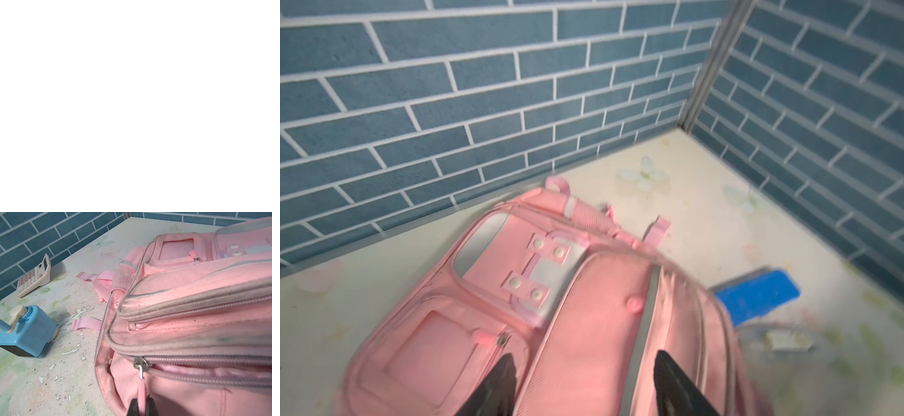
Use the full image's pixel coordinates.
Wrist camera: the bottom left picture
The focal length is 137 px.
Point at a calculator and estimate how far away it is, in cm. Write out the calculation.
Position in the image: (35, 276)
Edge pixels: (18, 296), (51, 264)
Span in pixels = sqrt((51 - 18)^2 + (296 - 264)^2) = 46 px
Physical span: about 14.3 cm
Depth = focal length * physical span / span in pixels = 137 * 14.3 / 46 = 42.6 cm
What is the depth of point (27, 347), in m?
0.245
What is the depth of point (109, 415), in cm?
19.3
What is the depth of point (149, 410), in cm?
8.0
